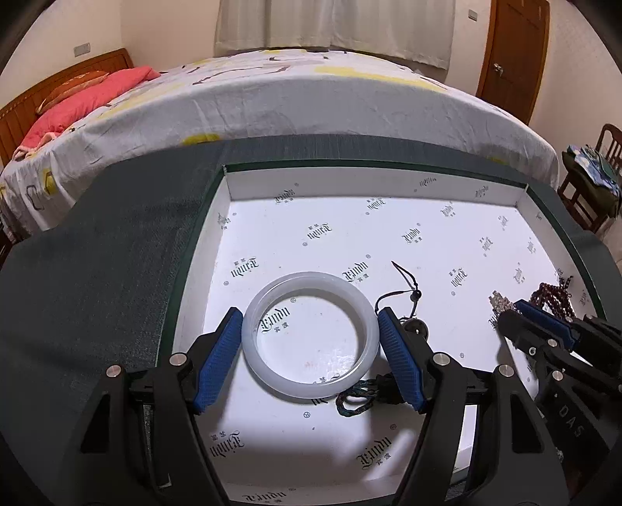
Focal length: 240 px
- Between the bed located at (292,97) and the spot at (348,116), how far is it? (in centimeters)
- ~9.3 centimetres.
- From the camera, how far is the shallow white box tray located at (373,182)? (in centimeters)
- ~19.3 centimetres.
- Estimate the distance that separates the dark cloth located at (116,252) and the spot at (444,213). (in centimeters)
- ~29.6 centimetres.
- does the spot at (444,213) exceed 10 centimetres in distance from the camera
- Yes.
